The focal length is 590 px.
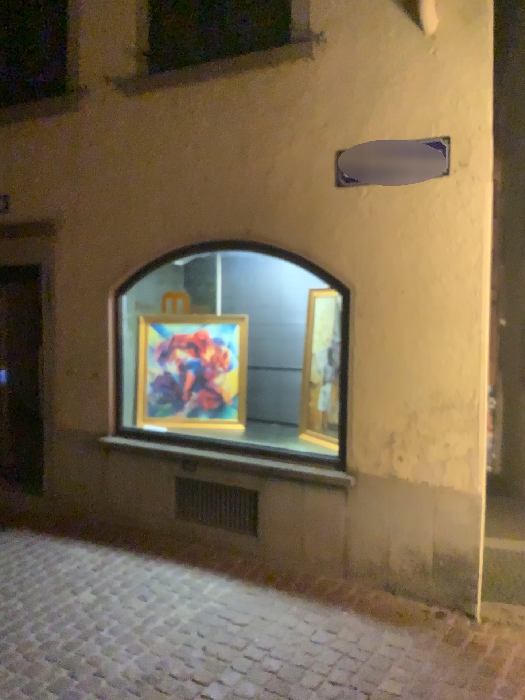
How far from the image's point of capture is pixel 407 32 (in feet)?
10.9

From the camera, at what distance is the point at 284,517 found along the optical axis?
3.83 meters

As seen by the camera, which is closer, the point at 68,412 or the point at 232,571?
the point at 232,571

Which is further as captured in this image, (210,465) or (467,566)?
(210,465)

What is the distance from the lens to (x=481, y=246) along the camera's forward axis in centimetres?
314

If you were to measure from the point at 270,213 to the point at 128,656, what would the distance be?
8.59ft

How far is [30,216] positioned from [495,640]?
444cm

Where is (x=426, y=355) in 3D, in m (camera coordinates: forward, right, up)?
(3.33, 0.93, -0.07)

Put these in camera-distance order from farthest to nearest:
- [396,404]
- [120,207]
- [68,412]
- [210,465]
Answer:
[68,412] → [120,207] → [210,465] → [396,404]

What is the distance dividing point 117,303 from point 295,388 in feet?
5.02

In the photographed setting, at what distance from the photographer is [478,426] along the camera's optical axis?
10.5ft

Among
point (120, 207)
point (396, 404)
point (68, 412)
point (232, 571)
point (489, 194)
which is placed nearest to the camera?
point (489, 194)

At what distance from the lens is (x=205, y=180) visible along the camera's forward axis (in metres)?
4.03

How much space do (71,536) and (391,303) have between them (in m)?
2.82

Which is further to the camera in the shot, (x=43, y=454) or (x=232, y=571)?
(x=43, y=454)

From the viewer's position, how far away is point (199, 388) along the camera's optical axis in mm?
4781

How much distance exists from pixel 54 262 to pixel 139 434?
1562mm

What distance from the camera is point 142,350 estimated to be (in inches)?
189

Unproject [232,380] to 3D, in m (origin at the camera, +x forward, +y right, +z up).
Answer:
(4.74, -0.23, -0.30)

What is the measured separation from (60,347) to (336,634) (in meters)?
3.05

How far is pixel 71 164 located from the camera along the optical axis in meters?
4.62

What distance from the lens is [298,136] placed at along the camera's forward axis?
3688mm

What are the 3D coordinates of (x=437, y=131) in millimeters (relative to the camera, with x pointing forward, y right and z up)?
(3248, 967, 1159)
